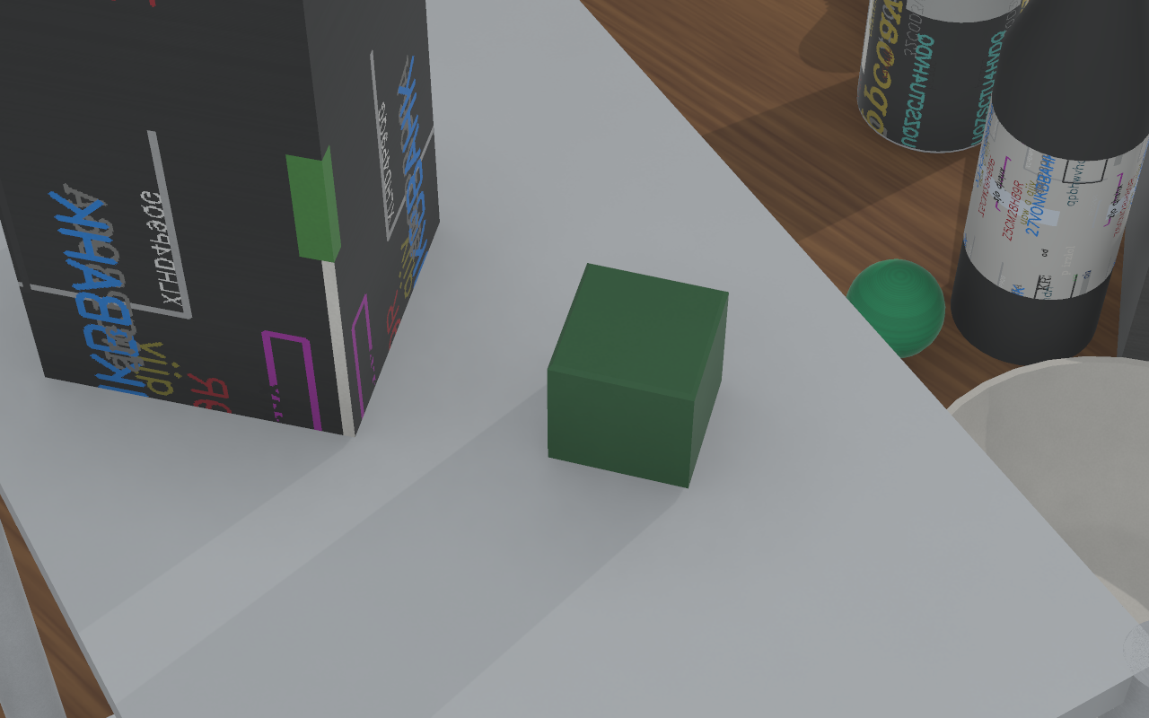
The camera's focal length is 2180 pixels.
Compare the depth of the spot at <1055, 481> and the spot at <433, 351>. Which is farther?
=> Of the spot at <1055, 481> and the spot at <433, 351>, the one with the larger depth is the spot at <1055, 481>.
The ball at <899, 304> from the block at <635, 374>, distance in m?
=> A string stretched from the ball at <899, 304> to the block at <635, 374> would measure 0.40 meters.
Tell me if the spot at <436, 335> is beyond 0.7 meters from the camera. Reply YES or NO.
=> NO
